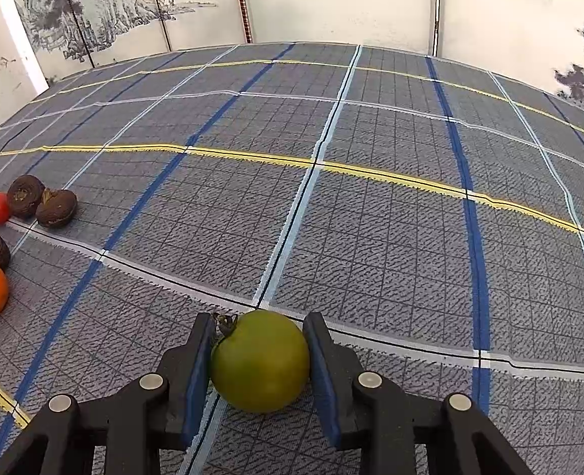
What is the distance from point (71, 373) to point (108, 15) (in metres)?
1.434

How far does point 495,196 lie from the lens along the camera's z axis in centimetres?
17.7

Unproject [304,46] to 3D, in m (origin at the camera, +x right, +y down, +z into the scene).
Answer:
(0.026, -0.296, 0.415)

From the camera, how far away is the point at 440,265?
0.146 meters

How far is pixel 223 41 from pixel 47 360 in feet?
3.169

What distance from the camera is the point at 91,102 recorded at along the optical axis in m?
0.364

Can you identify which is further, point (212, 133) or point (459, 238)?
point (212, 133)

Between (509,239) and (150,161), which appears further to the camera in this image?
(150,161)

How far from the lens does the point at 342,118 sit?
0.246 metres

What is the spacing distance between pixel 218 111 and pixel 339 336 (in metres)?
0.236

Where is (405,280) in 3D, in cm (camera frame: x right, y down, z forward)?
(5.5, 2.0, 14.2)

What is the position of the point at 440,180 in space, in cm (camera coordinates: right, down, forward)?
(10.0, -3.8, 18.9)

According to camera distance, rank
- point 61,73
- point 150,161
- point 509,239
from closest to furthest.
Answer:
point 509,239, point 150,161, point 61,73

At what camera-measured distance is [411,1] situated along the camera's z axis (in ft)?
1.746

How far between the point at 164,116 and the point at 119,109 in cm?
9.9

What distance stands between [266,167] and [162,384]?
16.2 cm

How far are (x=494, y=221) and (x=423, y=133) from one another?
0.099 metres

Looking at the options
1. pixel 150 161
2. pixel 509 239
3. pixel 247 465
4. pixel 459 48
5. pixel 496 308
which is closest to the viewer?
pixel 247 465

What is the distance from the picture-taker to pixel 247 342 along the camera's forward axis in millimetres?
96

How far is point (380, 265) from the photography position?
149 millimetres

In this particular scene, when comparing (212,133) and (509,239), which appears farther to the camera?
(212,133)

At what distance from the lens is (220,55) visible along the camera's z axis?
0.418 metres

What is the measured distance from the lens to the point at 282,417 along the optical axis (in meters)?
0.104
